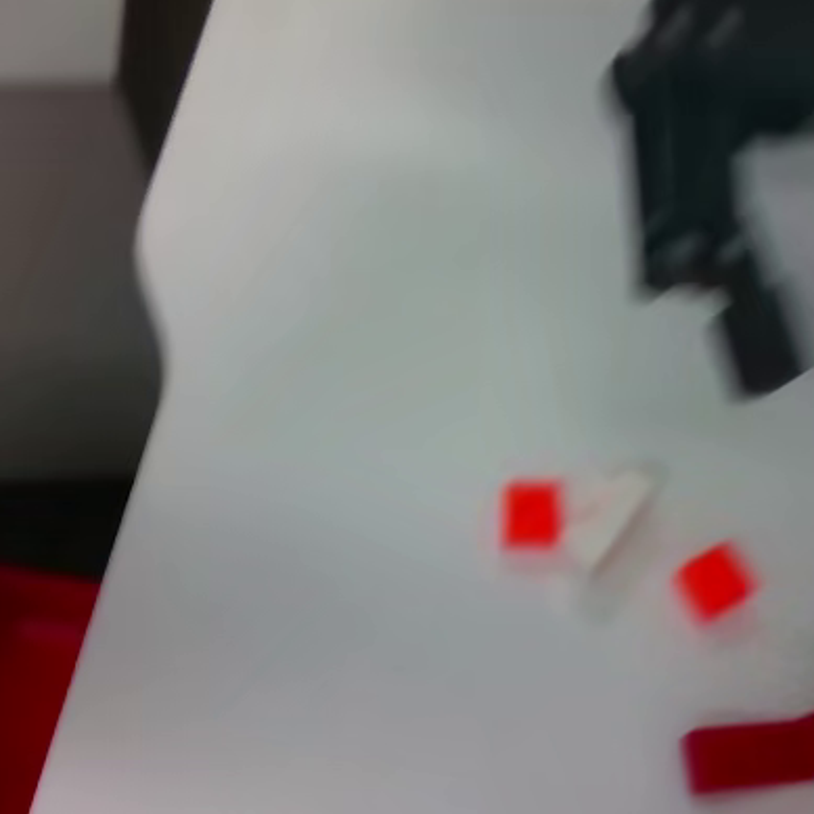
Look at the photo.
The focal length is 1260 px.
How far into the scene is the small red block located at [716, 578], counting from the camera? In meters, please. 0.358 m
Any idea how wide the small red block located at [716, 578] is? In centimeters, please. 2.0 cm
